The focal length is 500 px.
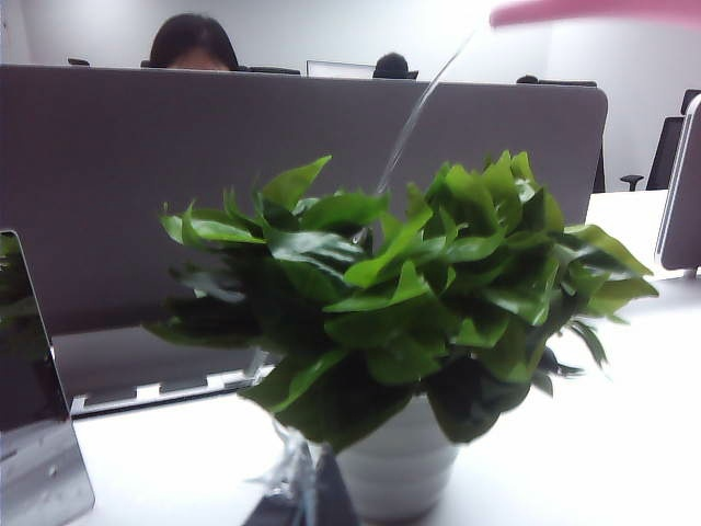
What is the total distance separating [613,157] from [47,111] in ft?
15.275

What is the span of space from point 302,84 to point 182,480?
448 mm

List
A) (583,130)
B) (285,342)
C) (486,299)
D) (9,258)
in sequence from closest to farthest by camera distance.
(486,299)
(285,342)
(9,258)
(583,130)

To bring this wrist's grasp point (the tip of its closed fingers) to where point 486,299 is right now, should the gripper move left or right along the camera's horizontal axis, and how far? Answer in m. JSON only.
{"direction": "right", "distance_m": 0.072}

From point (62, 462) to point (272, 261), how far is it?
0.878ft

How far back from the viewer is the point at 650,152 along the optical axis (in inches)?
159.78

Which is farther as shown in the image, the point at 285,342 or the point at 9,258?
the point at 9,258

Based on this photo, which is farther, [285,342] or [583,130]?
[583,130]

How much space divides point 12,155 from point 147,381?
0.296 metres

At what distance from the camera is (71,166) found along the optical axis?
0.548 metres

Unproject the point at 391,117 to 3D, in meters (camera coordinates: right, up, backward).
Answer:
(0.042, 0.192, -0.653)

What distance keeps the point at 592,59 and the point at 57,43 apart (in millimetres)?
4437

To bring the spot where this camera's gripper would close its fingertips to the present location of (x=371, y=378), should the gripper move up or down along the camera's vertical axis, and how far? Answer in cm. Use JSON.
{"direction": "down", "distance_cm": 2.8}

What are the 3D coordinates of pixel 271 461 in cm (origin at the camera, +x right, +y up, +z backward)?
(-8.3, -18.5, -46.7)

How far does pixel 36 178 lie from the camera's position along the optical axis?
54.0 centimetres

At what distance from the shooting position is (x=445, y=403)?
265 millimetres

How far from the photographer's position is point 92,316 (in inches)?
23.92

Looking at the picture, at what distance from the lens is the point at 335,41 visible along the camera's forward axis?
4308mm

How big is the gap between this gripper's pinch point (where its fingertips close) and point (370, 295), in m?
0.156

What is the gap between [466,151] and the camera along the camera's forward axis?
27.83 inches

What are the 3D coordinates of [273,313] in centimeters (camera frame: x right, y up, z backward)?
(-4.8, -2.8, -27.6)

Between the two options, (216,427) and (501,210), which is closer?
(501,210)

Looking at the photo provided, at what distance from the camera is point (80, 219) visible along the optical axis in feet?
1.865

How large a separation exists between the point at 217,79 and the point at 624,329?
66.4 cm

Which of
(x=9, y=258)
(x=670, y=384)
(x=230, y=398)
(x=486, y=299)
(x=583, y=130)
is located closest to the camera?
(x=486, y=299)

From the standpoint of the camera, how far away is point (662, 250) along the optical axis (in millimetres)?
925

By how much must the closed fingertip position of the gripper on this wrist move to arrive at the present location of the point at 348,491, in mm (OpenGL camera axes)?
(1, -139, -294)
